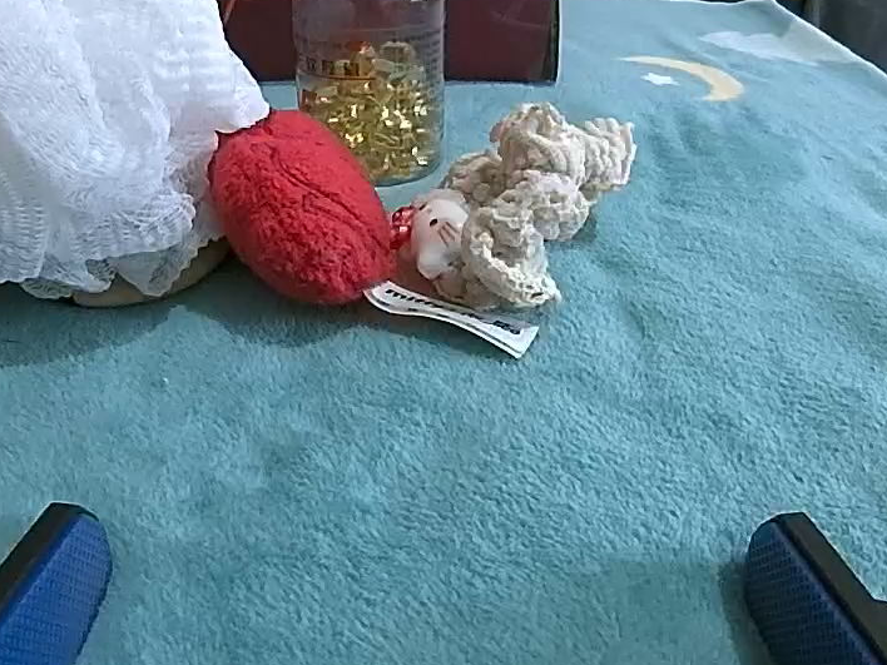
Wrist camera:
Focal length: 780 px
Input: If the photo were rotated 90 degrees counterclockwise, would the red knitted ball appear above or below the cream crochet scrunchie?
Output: below
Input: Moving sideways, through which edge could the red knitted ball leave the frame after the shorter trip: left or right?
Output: left
